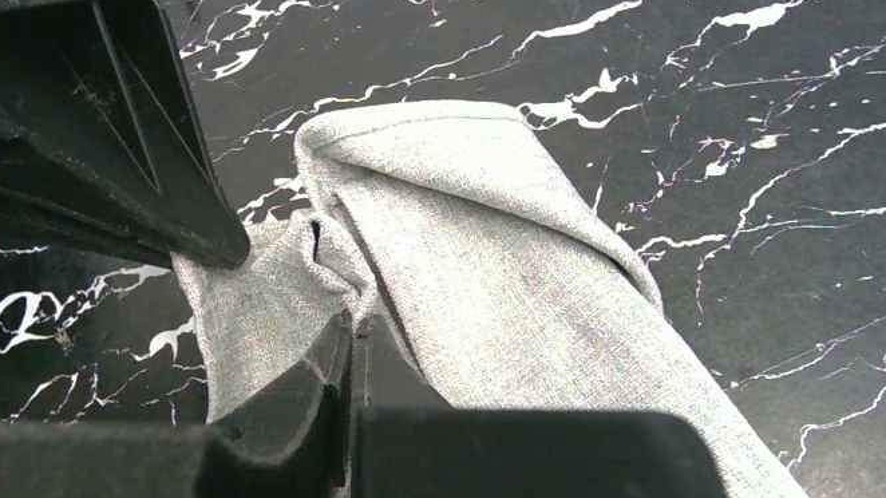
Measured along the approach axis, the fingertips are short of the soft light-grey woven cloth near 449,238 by 4.6 centimeters.
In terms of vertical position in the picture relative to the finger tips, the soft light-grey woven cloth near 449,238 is further up.
